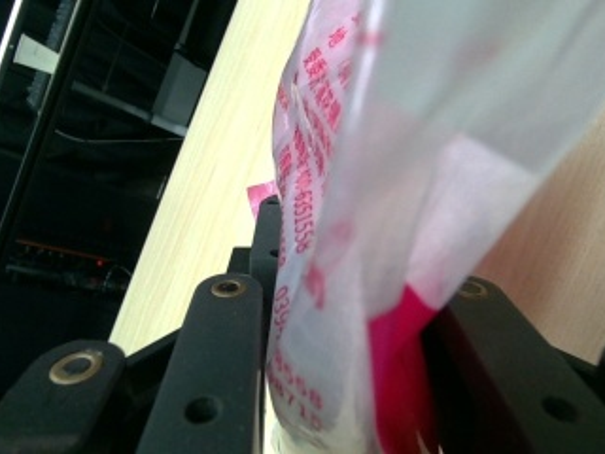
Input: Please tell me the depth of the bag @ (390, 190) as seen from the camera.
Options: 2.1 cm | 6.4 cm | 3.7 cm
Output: 6.4 cm
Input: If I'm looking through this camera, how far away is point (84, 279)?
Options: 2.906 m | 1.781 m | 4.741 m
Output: 1.781 m
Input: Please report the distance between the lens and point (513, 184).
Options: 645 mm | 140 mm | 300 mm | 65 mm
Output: 65 mm
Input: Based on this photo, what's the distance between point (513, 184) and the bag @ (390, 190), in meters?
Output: 0.020 m.
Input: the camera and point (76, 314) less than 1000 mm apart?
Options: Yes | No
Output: No
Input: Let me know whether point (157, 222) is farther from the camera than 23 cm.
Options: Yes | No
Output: Yes
